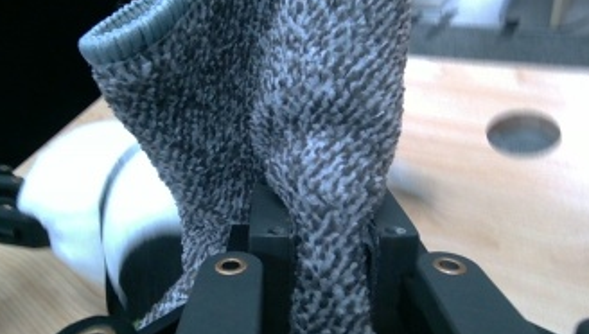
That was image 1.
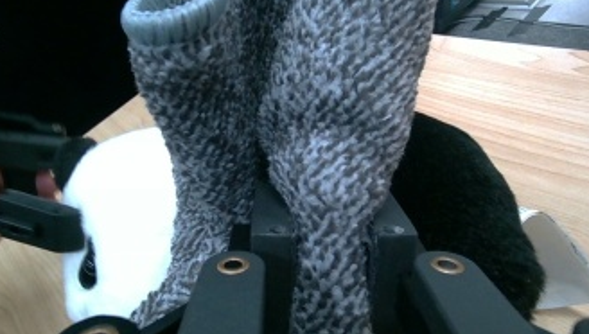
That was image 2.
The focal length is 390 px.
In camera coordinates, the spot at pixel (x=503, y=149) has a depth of 0.279 meters.
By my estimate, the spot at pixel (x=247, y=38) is 0.089 meters from the camera.
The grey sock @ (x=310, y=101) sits 0.081 meters from the camera.
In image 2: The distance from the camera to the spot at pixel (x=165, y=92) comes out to 0.083 meters.
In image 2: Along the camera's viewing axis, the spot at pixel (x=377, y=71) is 0.079 meters out.
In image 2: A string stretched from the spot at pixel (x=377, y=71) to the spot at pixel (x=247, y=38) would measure 0.031 meters.
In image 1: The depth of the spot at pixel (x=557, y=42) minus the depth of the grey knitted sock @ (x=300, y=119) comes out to 1.247 meters.
